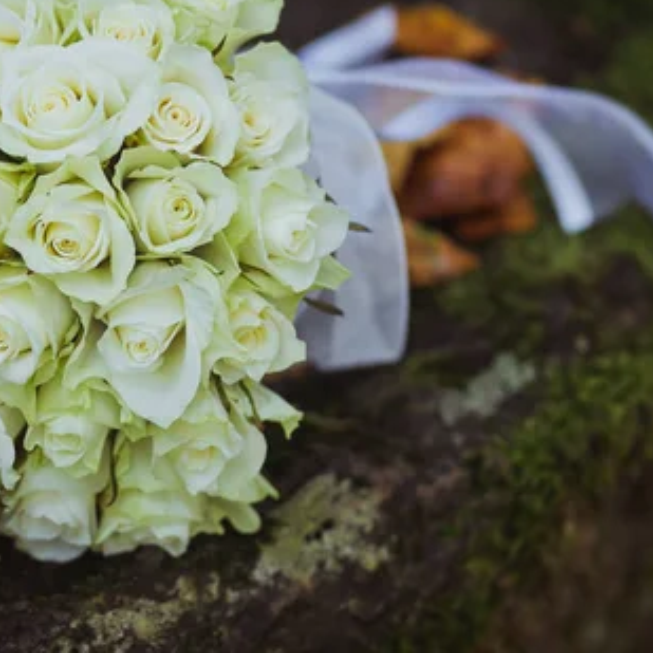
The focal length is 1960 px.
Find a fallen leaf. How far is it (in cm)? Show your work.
Location: (465, 172)
Edges: (398, 203), (525, 144)
Size in pixels = √((525 - 398)² + (203 - 144)²) = 140 px
Physical size ≈ 5.9 cm
Distance = focal length × physical size / size in pixels = 1960 × 5.9 / 140 = 82.6 cm
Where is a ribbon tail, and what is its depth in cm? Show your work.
Location: (360, 250)
Edges: (347, 104), (366, 364)
Size in pixels = √((366 - 347)² + (364 - 104)²) = 261 px
Physical size ≈ 9.6 cm
Distance = focal length × physical size / size in pixels = 1960 × 9.6 / 261 = 72.1 cm
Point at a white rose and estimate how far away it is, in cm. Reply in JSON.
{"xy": [68, 100], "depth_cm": 60.6}
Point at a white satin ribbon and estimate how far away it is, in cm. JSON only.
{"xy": [421, 106], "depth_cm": 78.3}
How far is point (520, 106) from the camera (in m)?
0.806
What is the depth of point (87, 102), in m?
0.607
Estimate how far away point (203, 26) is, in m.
0.636
